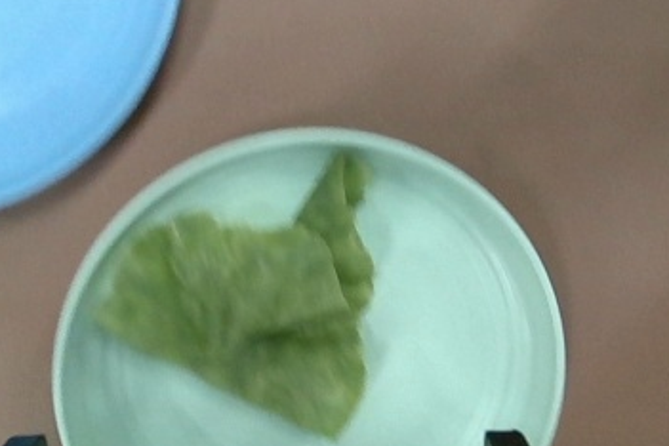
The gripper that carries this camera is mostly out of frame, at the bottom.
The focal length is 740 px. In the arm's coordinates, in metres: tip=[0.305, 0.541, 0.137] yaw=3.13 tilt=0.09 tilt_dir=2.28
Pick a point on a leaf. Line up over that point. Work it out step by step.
Leaf: pixel (254, 324)
Where the gripper would land: (266, 271)
Gap right in the image ≈ -0.006 m
Gap up in the image ≈ -0.020 m
Image right, in the arm's axes = (cos(yaw), sin(yaw)) = (cos(3.13), sin(3.13)) = (-1.000, 0.012)
Image up, in the arm's axes = (-sin(yaw), cos(yaw)) = (-0.012, -1.000)
Move = gap right * image right + gap up * image up = -0.006 * (-1.000, 0.012) + (-0.020) * (-0.012, -1.000) = (0.006, 0.020) m
Target = tip + move = (0.305, 0.541) + (0.006, 0.020) = (0.311, 0.561) m
Distance to move = sqrt(0.006^2 + 0.020^2) = 0.021 m
Lined up to begin with (within 0.02 m)? 0.021 >= 0.02, so no
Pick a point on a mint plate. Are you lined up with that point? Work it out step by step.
Mint plate: pixel (477, 351)
Where the gripper would land: (266, 271)
Gap right in the image ≈ 0.085 m
Gap up in the image ≈ -0.040 m
Image right, in the arm's axes = (cos(yaw), sin(yaw)) = (cos(3.13), sin(3.13)) = (-1.000, 0.012)
Image up, in the arm's axes = (-sin(yaw), cos(yaw)) = (-0.012, -1.000)
Move = gap right * image right + gap up * image up = 0.085 * (-1.000, 0.012) + (-0.040) * (-0.012, -1.000) = (-0.085, 0.041) m
Target = tip + move = (0.305, 0.541) + (-0.085, 0.041) = (0.220, 0.582) m
Distance to move = sqrt((-0.085)^2 + 0.041^2) = 0.094 m
Lined up (within 0.02 m)? 0.094 >= 0.02, so no
